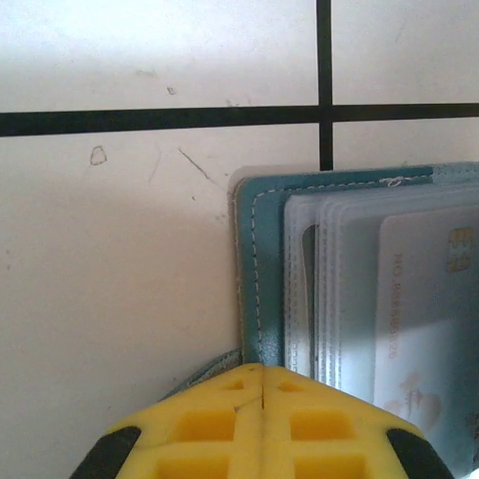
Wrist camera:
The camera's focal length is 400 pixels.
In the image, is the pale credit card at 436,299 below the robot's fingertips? No
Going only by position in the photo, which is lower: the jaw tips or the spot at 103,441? The spot at 103,441
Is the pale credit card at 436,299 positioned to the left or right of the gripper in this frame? Right
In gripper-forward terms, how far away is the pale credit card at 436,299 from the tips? 1.6 cm
